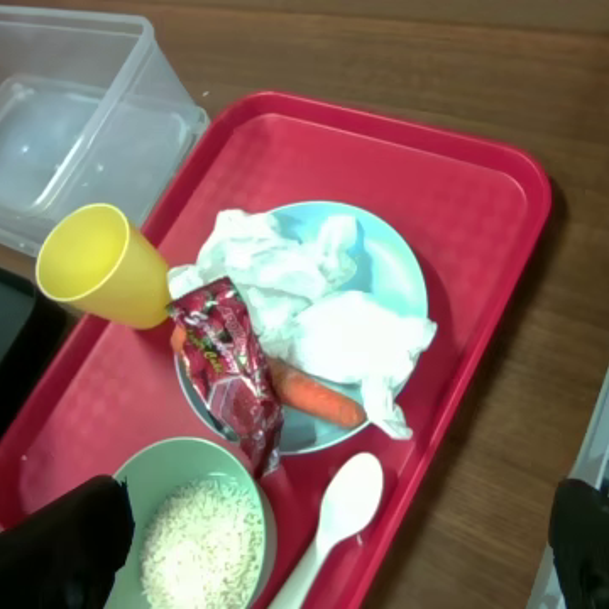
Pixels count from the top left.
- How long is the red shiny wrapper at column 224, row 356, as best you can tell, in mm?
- 122 millimeters.
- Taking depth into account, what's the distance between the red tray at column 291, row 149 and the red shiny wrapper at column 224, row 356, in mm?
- 204 millimeters.
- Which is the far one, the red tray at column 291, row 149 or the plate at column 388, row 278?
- The red tray.
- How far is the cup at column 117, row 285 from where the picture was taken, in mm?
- 371 millimeters.
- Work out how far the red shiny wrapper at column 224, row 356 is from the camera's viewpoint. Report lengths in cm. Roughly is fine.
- 35 centimeters.
